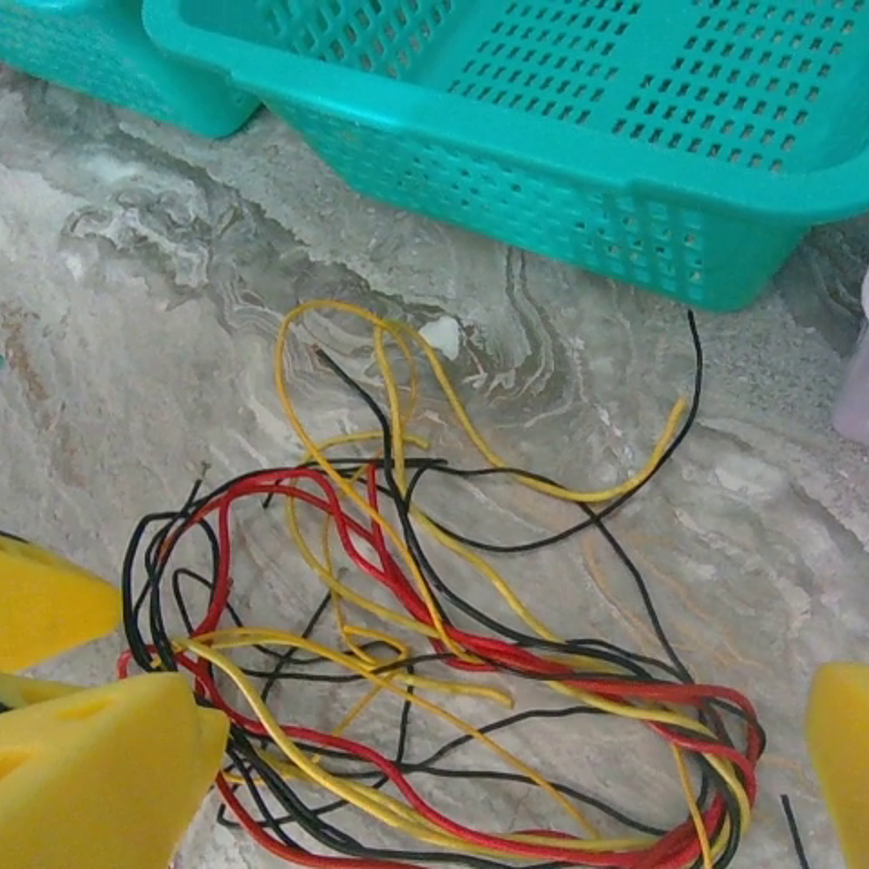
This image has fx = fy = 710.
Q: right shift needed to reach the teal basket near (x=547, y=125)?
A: Yes.
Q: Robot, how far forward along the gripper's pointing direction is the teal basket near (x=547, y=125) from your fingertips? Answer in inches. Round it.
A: 5
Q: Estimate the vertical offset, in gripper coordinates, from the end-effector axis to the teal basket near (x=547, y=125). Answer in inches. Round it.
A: 3 up
